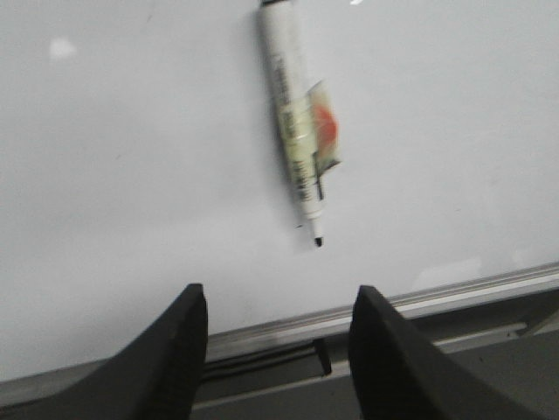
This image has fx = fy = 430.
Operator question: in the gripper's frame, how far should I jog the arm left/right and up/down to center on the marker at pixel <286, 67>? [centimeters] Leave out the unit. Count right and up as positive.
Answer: [0.5, 5.5]
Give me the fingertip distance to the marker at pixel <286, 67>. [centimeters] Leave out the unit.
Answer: 12.6
